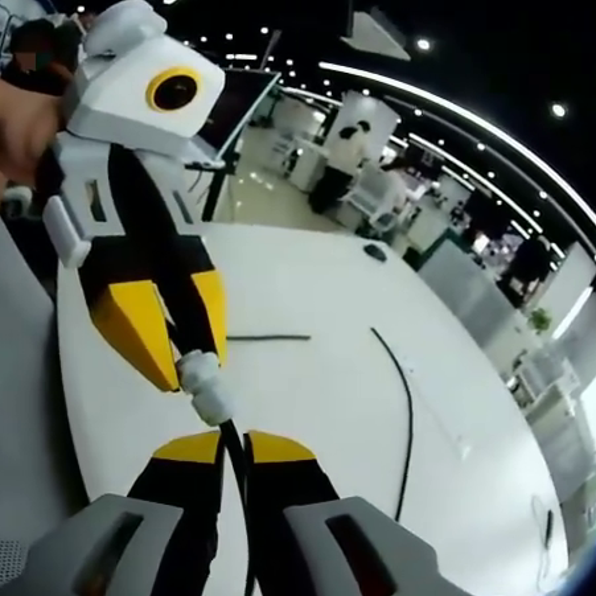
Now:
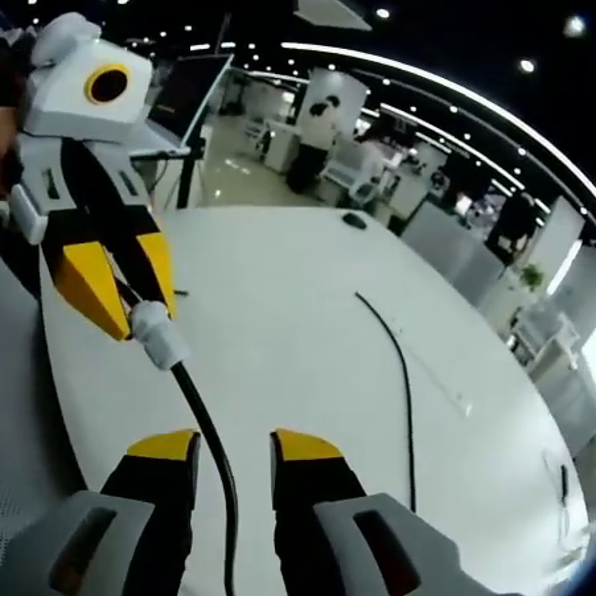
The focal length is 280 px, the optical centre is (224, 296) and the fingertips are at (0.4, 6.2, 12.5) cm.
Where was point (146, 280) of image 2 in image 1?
[198, 326]
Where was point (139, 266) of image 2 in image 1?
[191, 309]
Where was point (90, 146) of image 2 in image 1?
[142, 157]
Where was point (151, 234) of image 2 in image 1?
[206, 273]
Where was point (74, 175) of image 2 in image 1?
[123, 191]
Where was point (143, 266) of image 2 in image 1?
[196, 309]
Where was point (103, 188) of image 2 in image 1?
[155, 211]
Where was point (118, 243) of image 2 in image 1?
[168, 280]
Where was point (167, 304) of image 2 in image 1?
[218, 353]
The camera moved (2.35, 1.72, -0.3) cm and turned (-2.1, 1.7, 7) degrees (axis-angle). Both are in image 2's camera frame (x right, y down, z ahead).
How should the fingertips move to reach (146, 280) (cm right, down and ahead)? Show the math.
Match in image 1: (198, 326)
Lens distortion: small
Without the rotation = (198, 326) rotated by (2.1, -1.7, -7) degrees = (193, 319)
Shift in x = 193 - 146 = 47 px
Pixels from centre = 193 - 224 = -31 px
Depth = (focal length * move right - pixels from centre * move ahead) / shift = (280 * 2.35 - (-31) * (-0.3)) / 47 = (658 - 9.3) / 47 = 648.7 / 47 = 13.8 cm
Right of the camera ≈ -4.0 cm
Down from the camera ≈ -0.8 cm
Offset = (right, down, depth) - fingertips = (-4.0, -0.8, 13.8) - (0.4, 6.2, 12.5) = (-4.4, -7.0, 1.3) cm
Is that point where the fingertips would close? no
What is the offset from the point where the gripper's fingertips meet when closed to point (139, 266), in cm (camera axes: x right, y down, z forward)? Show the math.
Match in image 1: (191, 309)
Lens distortion: too large to triangulate
Depth by eye ≈ 13.8 cm
Right of the camera ≈ -4.3 cm
Down from the camera ≈ -1.6 cm
Offset = (right, down, depth) - fingertips = (-4.3, -1.6, 13.8) - (0.4, 6.2, 12.5) = (-4.7, -7.8, 1.3) cm
Is that point where the fingertips would close? no
